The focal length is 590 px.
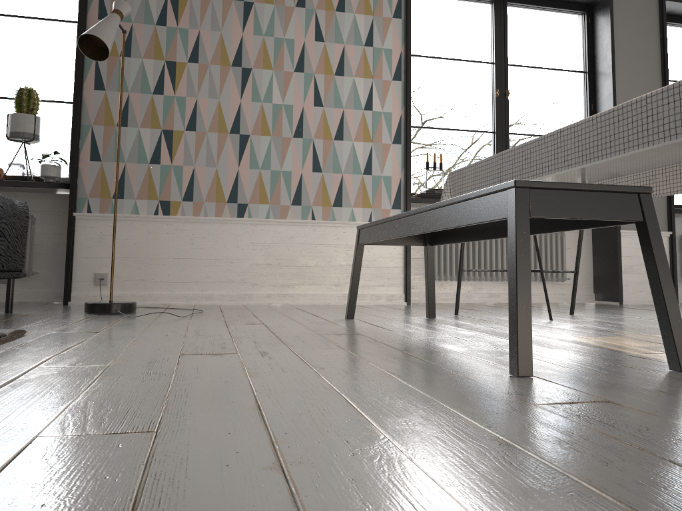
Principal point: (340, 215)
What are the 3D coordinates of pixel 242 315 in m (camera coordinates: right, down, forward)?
(-0.51, 0.52, 3.04)

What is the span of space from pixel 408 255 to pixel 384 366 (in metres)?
2.92

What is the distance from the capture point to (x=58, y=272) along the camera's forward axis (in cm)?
408

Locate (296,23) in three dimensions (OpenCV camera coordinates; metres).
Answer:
(-0.33, -1.41, 4.33)

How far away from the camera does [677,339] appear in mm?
1417

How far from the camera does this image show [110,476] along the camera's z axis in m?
0.65

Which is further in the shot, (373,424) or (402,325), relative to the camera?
(402,325)

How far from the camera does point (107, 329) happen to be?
228 centimetres

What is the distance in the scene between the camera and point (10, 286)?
3.00 meters

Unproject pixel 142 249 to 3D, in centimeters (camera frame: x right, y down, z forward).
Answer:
(-133, 23, 394)

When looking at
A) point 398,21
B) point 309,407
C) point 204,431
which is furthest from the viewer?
point 398,21

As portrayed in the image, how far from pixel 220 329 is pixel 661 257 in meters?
1.58

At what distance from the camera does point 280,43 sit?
4292mm

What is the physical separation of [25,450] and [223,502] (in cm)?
32

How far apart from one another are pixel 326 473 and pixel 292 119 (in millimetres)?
3739

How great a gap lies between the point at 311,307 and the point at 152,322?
1.38m

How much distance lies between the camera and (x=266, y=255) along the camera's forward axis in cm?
413

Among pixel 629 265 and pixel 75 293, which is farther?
pixel 629 265

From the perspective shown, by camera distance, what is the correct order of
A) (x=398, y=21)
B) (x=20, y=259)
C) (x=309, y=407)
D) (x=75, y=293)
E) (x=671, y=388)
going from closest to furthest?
(x=309, y=407)
(x=671, y=388)
(x=20, y=259)
(x=75, y=293)
(x=398, y=21)

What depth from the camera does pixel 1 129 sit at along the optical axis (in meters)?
32.3

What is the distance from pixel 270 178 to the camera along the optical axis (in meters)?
4.18

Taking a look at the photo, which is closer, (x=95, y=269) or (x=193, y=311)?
(x=193, y=311)

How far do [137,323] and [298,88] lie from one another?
228 centimetres
